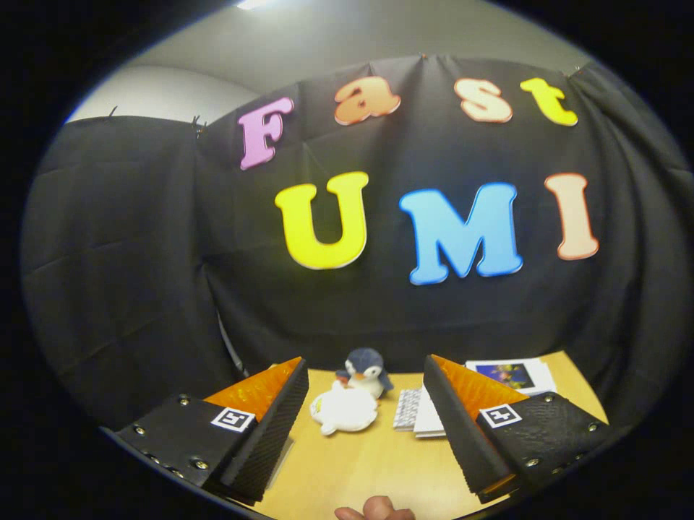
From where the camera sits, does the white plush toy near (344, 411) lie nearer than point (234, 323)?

Yes

